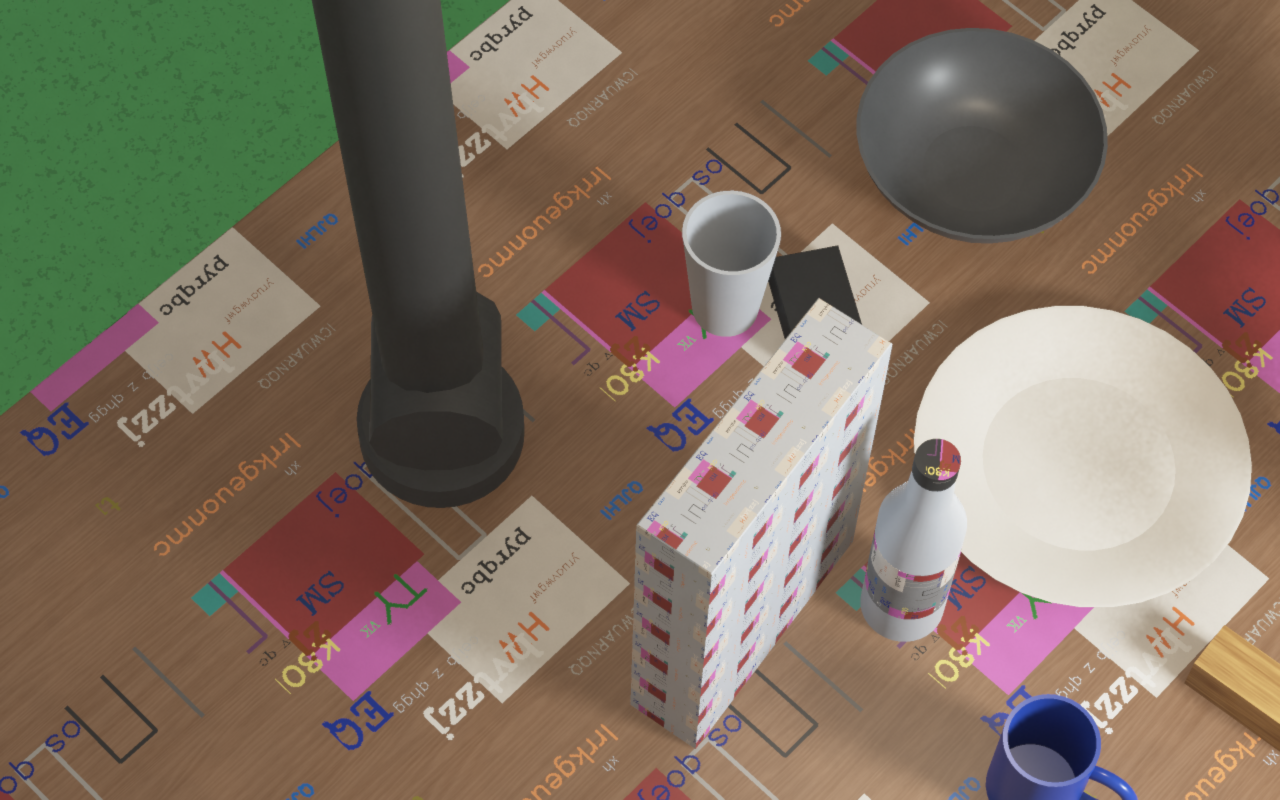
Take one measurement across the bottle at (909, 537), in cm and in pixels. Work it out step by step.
True size ~ 5.8 cm
Opposite edges: (875, 530), (960, 549)
Size in pixels = sqrt((960 - 875)**2 + (549 - 530)**2) = 87 px
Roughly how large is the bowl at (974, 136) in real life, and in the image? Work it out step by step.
True size ~ 19.0 cm
Opposite edges: (857, 136), (1106, 136)
Size in pixels = 1106 - 857 = 249 px
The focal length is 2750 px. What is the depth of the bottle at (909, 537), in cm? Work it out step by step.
Depth = focal length * true size / size in pixels = 2750 * 5.8 / 87 = 183.3 cm
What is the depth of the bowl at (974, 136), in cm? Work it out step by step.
Depth = focal length * true size / size in pixels = 2750 * 19.0 / 249 = 209.8 cm
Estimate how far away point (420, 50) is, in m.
1.55
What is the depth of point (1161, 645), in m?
1.96
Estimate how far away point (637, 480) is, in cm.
201.4
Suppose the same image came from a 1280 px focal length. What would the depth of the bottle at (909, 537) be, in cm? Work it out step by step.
Depth = focal length * true size / size in pixels = 1280 * 5.8 / 87 = 85.3 cm
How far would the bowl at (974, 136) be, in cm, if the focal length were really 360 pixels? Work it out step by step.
Depth = focal length * true size / size in pixels = 360 * 19.0 / 249 = 27.5 cm
